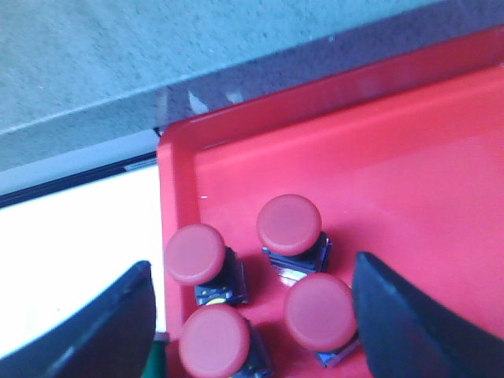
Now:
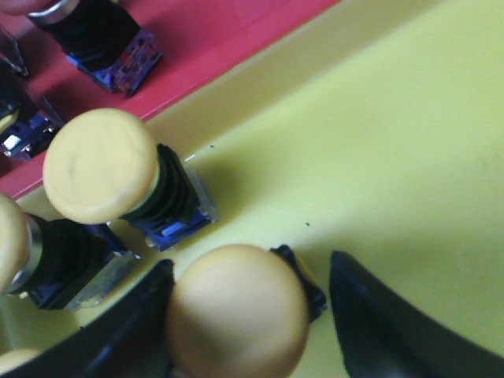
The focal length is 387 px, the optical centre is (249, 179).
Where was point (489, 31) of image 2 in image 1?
out of view
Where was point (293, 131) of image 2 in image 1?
out of view
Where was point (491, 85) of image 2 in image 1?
out of view
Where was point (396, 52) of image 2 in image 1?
out of view
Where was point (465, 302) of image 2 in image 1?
out of view
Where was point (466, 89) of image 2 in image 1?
out of view
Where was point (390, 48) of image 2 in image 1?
out of view
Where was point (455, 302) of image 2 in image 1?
out of view
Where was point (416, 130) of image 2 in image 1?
out of view
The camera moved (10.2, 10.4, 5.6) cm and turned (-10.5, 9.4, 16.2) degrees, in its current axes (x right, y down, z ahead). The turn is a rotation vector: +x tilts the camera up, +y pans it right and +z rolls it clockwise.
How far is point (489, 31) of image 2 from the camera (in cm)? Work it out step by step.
Match in image 1: out of view, so can't triangulate
Depth by eye ~ 18.9 cm
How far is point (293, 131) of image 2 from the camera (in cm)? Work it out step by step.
Match in image 1: out of view, so can't triangulate
Depth by eye ~ 19.4 cm
